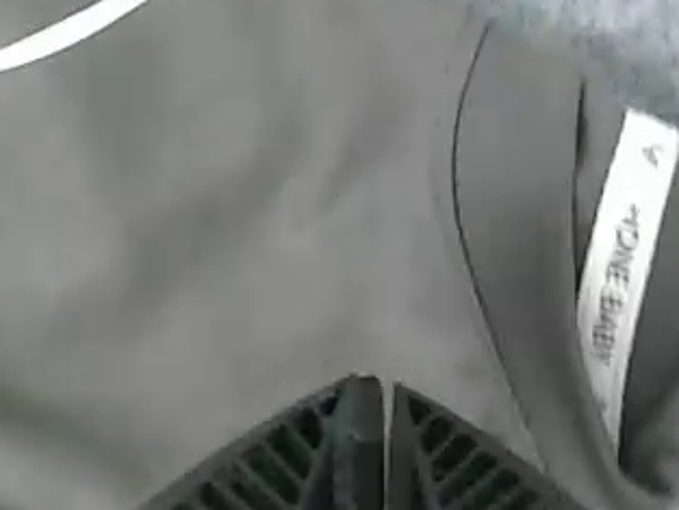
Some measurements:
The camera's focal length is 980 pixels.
From the camera, how far is the surface at x=29, y=506? Reply in plain English. -> In camera coordinates, the surface at x=29, y=506 has a depth of 18.3 cm.
Estimate depth: the surface at x=517, y=35. Reply in plain English. -> The surface at x=517, y=35 lies at roughly 18.3 cm from the camera.
From where this photo was taken, how far away is the surface at x=434, y=456? Reply in plain English. -> The picture puts the surface at x=434, y=456 at a depth of 11.9 cm.
